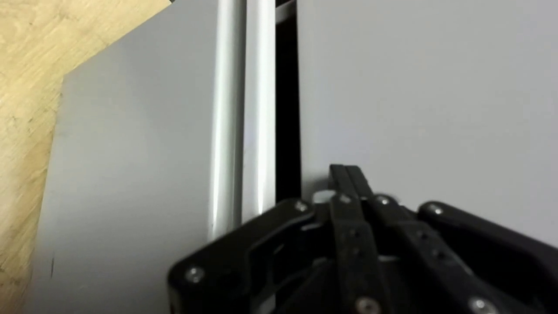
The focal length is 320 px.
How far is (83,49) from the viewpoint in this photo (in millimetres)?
435

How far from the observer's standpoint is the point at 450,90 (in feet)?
0.54

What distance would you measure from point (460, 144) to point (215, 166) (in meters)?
0.14

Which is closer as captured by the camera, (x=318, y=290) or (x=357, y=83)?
(x=318, y=290)

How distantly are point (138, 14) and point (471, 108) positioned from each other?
1.708ft

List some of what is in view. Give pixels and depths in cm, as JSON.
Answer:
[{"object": "top drawer", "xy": [427, 100], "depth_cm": 16.8}]

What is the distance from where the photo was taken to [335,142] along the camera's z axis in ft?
0.62

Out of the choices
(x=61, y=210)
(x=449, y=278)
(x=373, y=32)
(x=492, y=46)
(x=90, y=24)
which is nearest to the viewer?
(x=449, y=278)

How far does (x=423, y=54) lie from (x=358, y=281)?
14.3 cm

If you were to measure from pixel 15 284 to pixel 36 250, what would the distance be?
0.135 feet

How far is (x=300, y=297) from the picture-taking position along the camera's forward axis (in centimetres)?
8.4

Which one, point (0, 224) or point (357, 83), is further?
point (0, 224)

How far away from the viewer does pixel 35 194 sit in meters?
0.36

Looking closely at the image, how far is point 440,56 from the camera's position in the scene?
0.17 metres

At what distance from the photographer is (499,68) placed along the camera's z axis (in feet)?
0.51

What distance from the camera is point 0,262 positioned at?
0.33 meters

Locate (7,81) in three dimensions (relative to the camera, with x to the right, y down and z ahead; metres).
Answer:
(-0.309, -0.086, 0.362)

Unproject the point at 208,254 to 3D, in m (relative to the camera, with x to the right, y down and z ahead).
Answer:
(-0.021, 0.027, 0.091)
